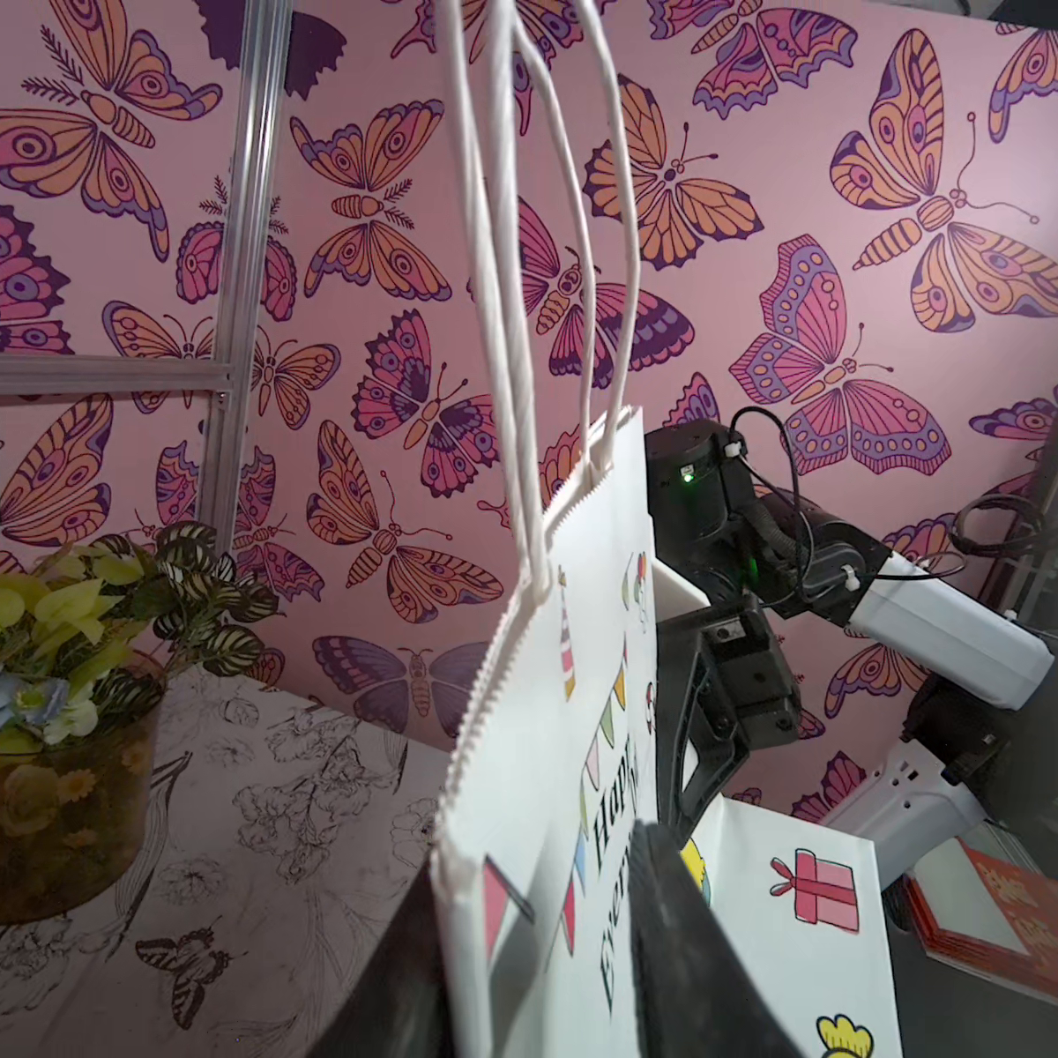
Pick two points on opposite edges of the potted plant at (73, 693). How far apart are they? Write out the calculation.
True size ≈ 28.3 cm
Opposite edges: (49, 556), (108, 887)
Size in the image = √((108 − 49)² + (887 − 556)²) = 336 px
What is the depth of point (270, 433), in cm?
82.4
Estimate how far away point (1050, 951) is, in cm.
69.2
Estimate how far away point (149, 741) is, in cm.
54.9
